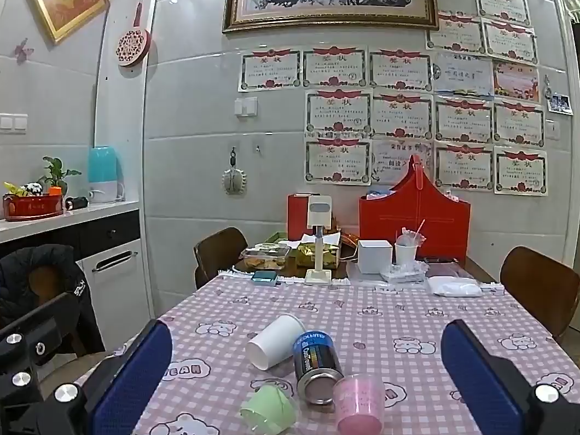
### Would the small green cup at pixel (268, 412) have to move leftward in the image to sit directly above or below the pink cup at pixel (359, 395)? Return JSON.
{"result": "no"}

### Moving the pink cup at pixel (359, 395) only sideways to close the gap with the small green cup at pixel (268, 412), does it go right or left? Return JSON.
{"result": "left"}

